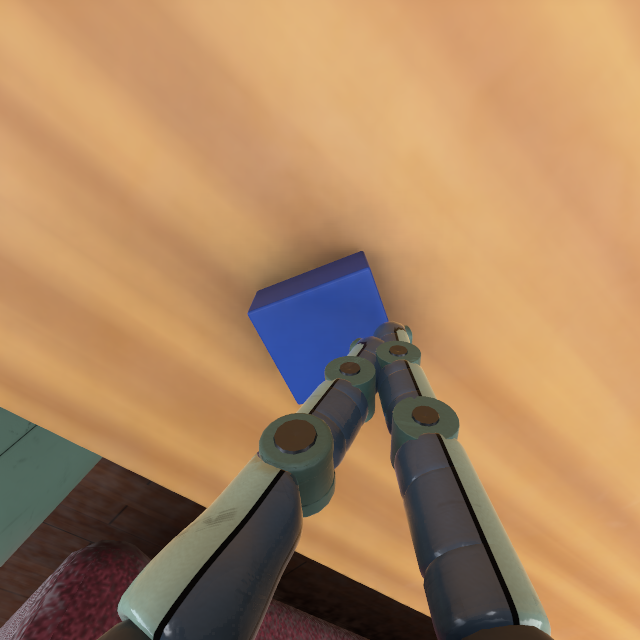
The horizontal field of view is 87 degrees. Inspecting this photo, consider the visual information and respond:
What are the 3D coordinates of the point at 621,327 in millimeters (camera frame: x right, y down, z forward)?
(123, 3, 137)

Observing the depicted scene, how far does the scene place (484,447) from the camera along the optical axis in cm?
16.9

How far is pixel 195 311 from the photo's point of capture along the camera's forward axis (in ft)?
0.442

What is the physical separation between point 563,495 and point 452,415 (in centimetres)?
18.6

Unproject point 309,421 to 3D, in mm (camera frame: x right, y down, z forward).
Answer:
(-2, 18, 60)

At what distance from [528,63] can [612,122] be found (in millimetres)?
34

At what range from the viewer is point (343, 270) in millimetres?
112

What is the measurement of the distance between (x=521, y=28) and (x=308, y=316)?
0.336ft

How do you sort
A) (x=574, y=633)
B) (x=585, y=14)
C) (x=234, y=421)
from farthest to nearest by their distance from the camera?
(x=574, y=633) > (x=234, y=421) > (x=585, y=14)

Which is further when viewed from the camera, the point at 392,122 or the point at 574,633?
the point at 574,633

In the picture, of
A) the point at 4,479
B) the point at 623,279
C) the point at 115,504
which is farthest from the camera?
the point at 115,504

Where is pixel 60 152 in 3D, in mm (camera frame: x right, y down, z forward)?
(-84, -54, 109)

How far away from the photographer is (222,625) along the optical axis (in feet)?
0.118

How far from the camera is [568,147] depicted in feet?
0.352

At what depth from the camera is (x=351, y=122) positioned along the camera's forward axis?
104 mm

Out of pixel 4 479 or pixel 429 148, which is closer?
pixel 429 148

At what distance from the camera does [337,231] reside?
0.393 ft

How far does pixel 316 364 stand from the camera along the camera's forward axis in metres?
0.123

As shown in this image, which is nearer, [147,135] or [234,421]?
[147,135]

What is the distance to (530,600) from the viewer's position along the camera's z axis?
1.42 inches

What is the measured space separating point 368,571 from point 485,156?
24.9cm

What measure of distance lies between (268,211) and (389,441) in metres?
0.123

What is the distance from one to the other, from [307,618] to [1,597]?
124.7 centimetres
